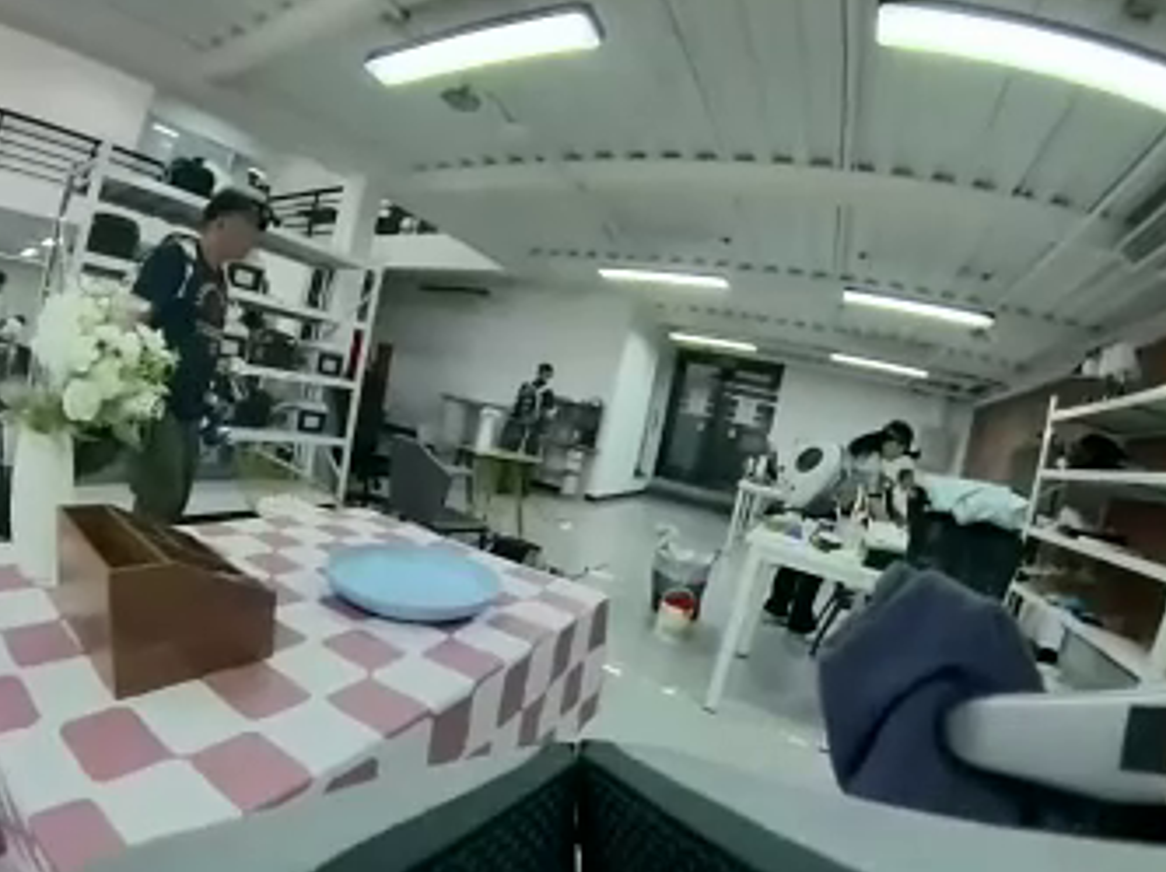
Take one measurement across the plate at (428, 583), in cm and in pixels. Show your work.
Physical span ~ 23.9 cm
Edge pixels: (330, 583), (498, 583)
Apparent span = 498 - 330 = 168 px
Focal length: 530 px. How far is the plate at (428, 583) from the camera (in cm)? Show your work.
Distance from the camera = focal length * physical span / apparent span = 530 * 23.9 / 168 = 75.4 cm
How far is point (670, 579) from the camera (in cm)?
303.6
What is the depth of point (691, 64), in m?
2.15
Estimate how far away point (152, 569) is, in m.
0.35
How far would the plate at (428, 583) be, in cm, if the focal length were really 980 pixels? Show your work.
Distance from the camera = focal length * physical span / apparent span = 980 * 23.9 / 168 = 139.4 cm
